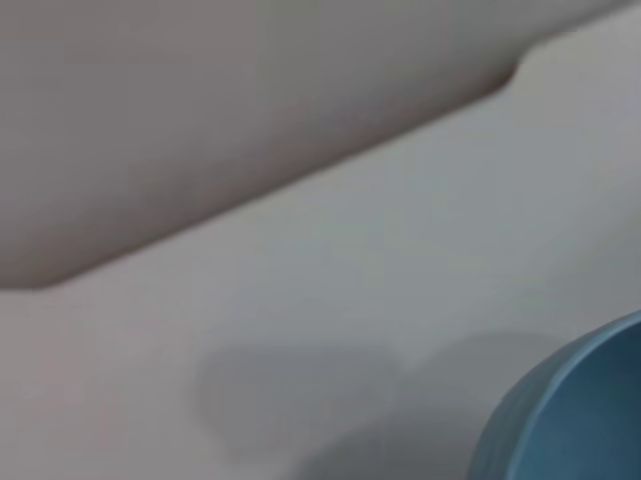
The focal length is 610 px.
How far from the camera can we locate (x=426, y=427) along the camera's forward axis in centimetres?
28.3

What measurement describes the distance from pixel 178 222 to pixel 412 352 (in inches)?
7.30

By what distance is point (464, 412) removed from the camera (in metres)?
0.286

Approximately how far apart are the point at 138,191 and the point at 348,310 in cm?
14.7

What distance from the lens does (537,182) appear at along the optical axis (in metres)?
0.367

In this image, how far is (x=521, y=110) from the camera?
0.402 metres

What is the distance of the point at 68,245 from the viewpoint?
37.3 centimetres

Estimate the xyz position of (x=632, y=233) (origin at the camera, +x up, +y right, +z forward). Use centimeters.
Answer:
(0.5, 17.8, 34.4)

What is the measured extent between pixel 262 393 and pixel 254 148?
0.538ft

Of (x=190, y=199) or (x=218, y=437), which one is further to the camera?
(x=190, y=199)

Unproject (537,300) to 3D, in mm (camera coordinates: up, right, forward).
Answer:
(-30, 117, 320)

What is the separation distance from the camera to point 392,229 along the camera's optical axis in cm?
34.9

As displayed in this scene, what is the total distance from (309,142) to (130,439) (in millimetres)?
221

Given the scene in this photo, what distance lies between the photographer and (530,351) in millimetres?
304

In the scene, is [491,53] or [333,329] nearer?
[333,329]

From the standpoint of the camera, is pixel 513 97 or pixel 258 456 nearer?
pixel 258 456

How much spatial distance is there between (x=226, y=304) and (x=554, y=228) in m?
0.188

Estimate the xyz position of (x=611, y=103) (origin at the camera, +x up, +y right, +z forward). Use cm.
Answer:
(9.1, 19.5, 40.3)

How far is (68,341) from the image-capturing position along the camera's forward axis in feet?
1.026

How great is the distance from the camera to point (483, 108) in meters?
0.404

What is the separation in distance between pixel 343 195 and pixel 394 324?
0.090 meters
